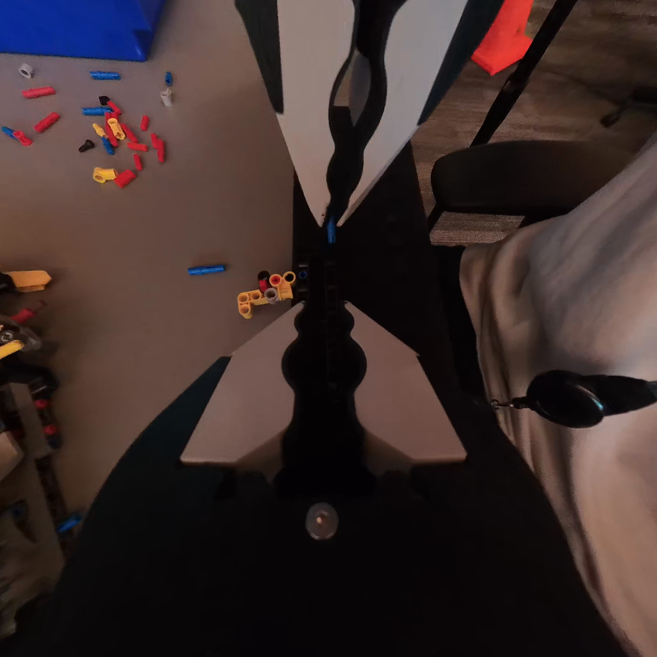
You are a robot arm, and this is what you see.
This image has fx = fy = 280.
Operator: Check whether the distance from the camera to the spot at pixel (521, 108) is below 600mm.
A: Yes B: No
Robot: B
Operator: how far is it the spot at pixel (593, 365) to the spot at pixel (125, 80)
A: 92mm B: 435mm C: 259mm D: 154mm
Robot: B
Operator: i need the depth for the spot at pixel (125, 80)
A: 57mm B: 261mm C: 122mm
Robot: B
Operator: I'm trying to tell which is farther from the camera, the spot at pixel (407, 336) or the spot at pixel (82, 150).
A: the spot at pixel (407, 336) B: the spot at pixel (82, 150)
Robot: B
Operator: Measure the spot at pixel (82, 150) to the spot at pixel (31, 329), straight line.
A: 155mm B: 75mm C: 18mm D: 37mm
Robot: A
